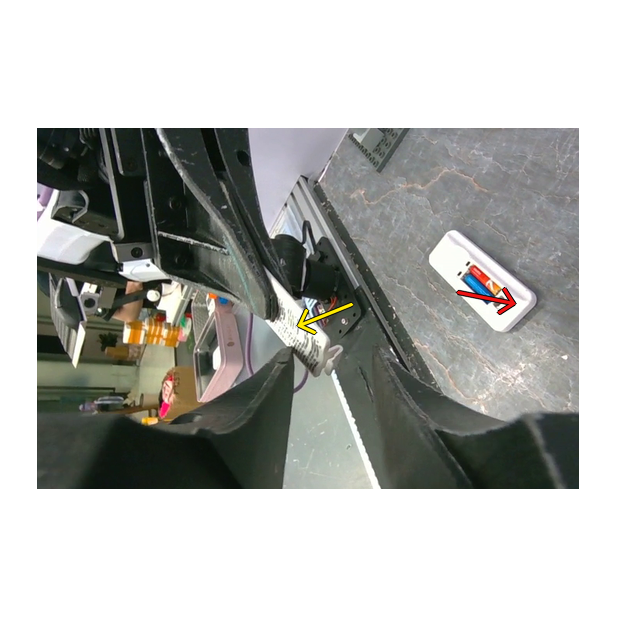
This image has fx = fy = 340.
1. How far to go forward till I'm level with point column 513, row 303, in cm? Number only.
12.7
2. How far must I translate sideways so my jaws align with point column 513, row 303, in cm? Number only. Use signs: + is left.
-16.9
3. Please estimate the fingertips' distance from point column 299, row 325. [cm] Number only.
2.1
